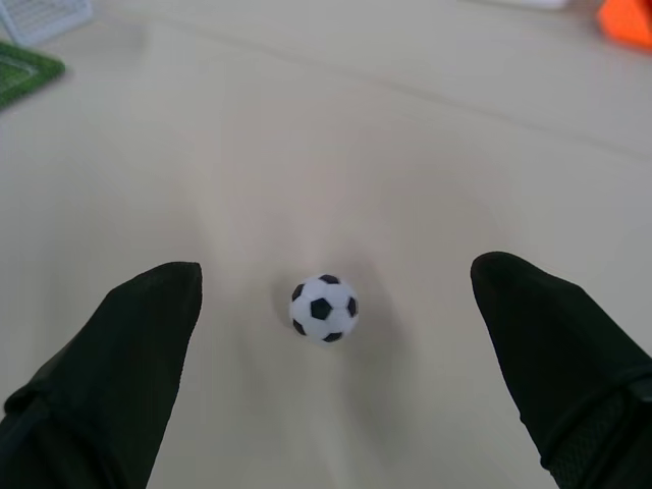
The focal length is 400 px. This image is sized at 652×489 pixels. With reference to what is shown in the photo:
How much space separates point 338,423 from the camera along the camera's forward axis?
0.123 metres

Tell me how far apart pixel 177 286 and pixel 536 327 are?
0.072 meters

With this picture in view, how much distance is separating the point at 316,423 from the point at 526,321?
0.242ft

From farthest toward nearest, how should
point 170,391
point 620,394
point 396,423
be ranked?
point 396,423 > point 170,391 > point 620,394

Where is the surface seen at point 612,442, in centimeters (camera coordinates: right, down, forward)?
(4.3, 2.9, 5.8)

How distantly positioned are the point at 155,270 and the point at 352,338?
77 mm

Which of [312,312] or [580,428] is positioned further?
[312,312]

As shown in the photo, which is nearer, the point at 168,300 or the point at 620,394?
the point at 620,394

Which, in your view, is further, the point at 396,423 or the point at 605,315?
the point at 396,423

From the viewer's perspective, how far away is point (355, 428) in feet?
0.402

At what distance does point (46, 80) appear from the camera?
24.3cm

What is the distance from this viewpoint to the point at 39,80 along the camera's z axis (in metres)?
0.237

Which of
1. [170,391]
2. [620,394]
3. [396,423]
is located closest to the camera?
[620,394]

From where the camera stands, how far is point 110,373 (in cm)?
5.9

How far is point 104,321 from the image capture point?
66 mm

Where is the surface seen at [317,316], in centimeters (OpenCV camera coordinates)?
(-0.1, 2.4, 13.2)

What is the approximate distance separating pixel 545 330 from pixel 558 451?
0.020 m

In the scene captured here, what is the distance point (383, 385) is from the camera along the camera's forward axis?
0.429ft

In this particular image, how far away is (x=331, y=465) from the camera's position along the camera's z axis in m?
0.115

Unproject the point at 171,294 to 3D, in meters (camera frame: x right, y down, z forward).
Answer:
(-0.031, 0.011, 0.084)

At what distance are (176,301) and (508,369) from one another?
0.072 meters

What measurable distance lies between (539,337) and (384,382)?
0.226 ft

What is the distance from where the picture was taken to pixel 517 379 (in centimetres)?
8.0
